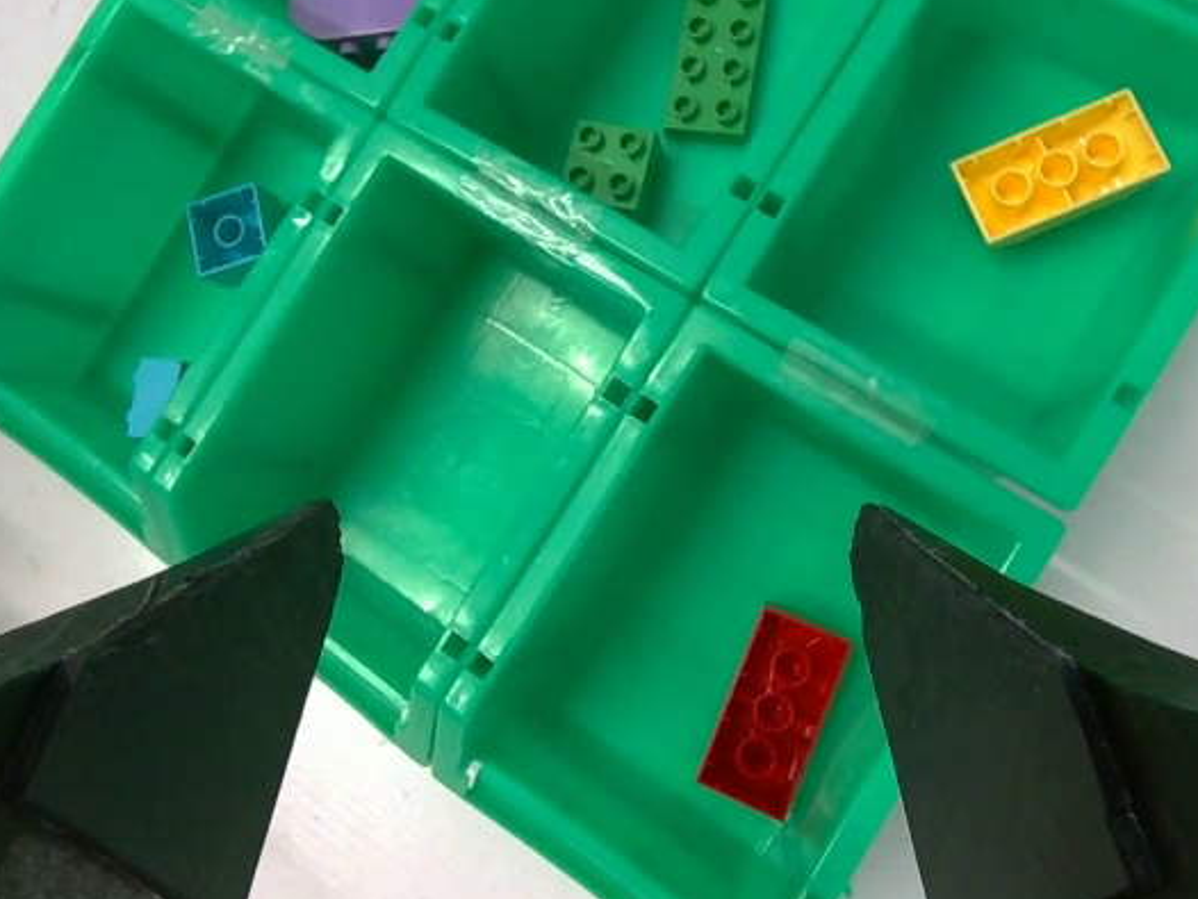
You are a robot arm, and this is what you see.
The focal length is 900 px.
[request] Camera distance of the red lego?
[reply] 0.300 metres
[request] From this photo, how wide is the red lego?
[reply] 0.032 metres
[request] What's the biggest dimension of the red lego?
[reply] 0.063 metres
